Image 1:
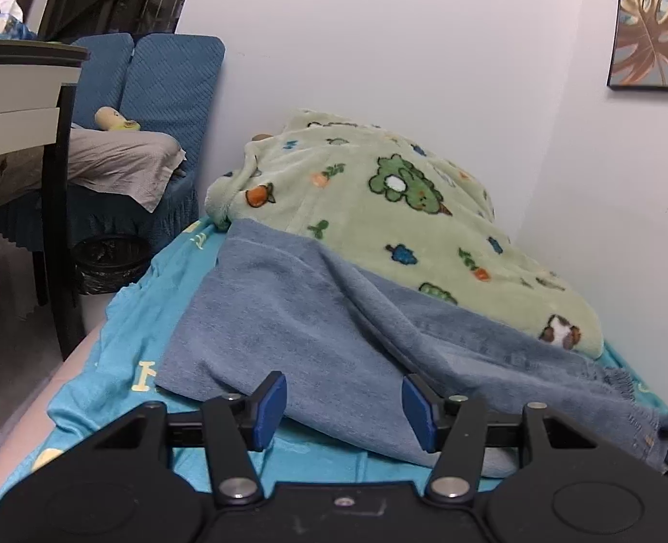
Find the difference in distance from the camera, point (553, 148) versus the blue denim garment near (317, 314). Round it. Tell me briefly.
30 inches behind.
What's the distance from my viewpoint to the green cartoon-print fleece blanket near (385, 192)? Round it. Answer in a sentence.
I'd estimate 27 inches.
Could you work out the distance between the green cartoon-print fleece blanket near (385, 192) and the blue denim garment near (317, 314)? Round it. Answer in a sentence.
It comes to 16 inches.
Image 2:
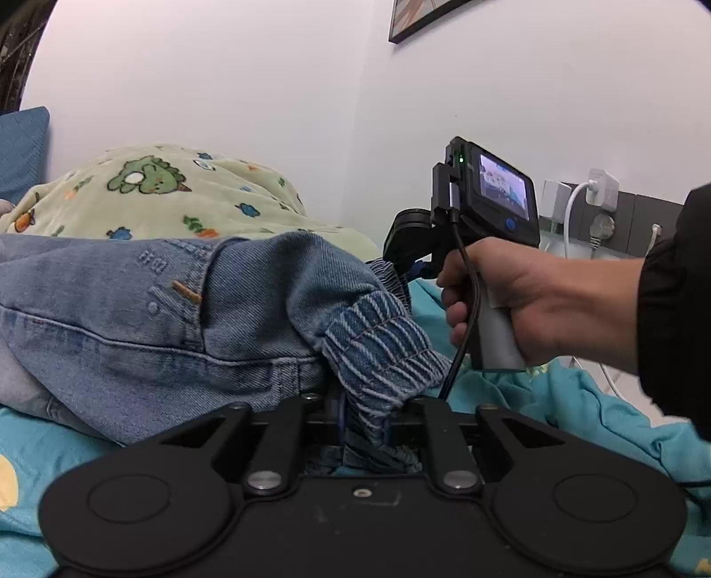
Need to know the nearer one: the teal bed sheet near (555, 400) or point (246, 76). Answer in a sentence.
The teal bed sheet near (555, 400) is nearer the lens.
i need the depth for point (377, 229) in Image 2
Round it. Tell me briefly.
Estimated at 38 inches.
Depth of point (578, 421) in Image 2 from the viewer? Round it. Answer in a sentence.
Point (578, 421) in Image 2 sits about 8 inches away.
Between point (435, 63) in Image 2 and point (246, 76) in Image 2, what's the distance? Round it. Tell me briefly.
Somewhere around 27 inches.
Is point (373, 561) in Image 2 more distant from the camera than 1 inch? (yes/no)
Yes.
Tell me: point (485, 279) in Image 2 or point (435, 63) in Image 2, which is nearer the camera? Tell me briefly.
point (485, 279) in Image 2
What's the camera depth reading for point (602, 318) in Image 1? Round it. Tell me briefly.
Looks like 30 inches.
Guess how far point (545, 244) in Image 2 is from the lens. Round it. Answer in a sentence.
It's 17 inches away.
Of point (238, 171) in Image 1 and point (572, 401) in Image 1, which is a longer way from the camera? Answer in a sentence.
Point (238, 171) in Image 1 is more distant.
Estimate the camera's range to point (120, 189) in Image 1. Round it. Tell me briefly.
About 28 inches.
